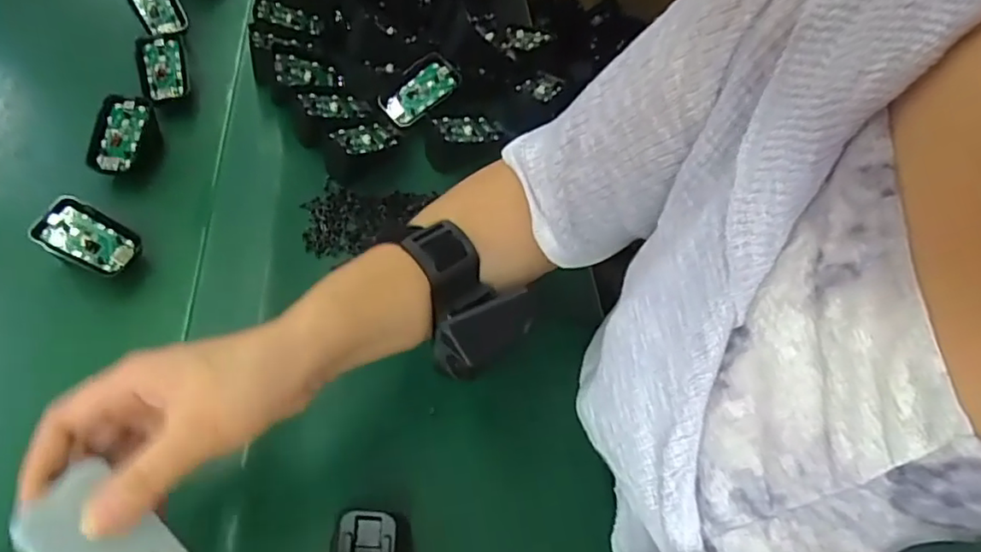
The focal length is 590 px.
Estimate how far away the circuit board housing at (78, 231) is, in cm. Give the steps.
Endpoints: (45, 212), (132, 264)
Physical size ≈ 7.5 cm
Size in pixels = √((132 - 45)² + (264 - 212)²) = 101 px
Depth = focal length × physical size / size in pixels = 590 × 7.5 / 101 = 43.8 cm
